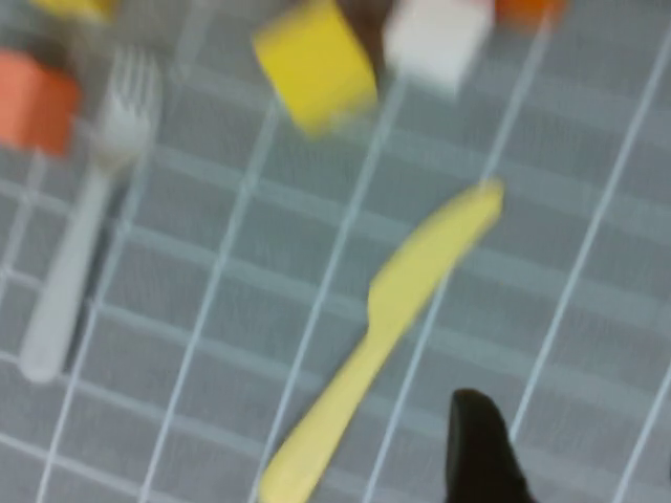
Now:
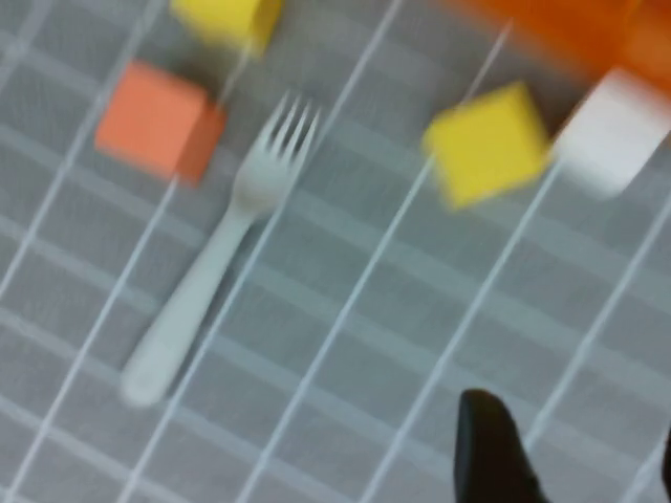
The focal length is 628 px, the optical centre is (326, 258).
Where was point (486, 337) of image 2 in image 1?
[364, 258]
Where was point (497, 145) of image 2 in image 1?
[327, 59]
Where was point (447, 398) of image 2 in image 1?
[336, 325]
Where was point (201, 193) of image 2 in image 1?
[65, 165]
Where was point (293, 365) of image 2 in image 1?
[181, 319]
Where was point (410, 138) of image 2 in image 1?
[256, 74]
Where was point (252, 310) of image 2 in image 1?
[132, 272]
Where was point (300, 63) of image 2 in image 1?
[138, 21]
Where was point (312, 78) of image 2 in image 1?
[152, 33]
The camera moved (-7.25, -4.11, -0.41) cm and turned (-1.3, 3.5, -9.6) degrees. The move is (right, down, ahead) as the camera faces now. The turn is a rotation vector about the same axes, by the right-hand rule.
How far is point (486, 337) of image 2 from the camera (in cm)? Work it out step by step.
Match in image 1: (364, 258)
Lens distortion: small
Without the rotation = (364, 258) rotated by (1.3, -3.5, 9.6) degrees = (326, 247)
Parallax in x = 326 - 486 = -160 px
Pixels from centre = 326 - 326 = 0 px
Depth = (focal length * move right - pixels from centre * move ahead) / parallax = (628 * (-7.25) - 0 * (-0.41)) / (-160) = (-4553 - 0) / (-160) = -4553 / (-160) = 28.5 cm
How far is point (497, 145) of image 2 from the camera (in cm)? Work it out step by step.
Match in image 1: (327, 59)
Lens distortion: small
Without the rotation = (327, 59) rotated by (1.3, -3.5, 9.6) degrees = (323, 43)
Parallax in x = 323 - 497 = -174 px
Pixels from centre = 323 - 326 = -3 px
Depth = (focal length * move right - pixels from centre * move ahead) / parallax = (628 * (-7.25) - (-3) * (-0.41)) / (-174) = (-4553 - 1.23) / (-174) = -4554.23 / (-174) = 26.2 cm
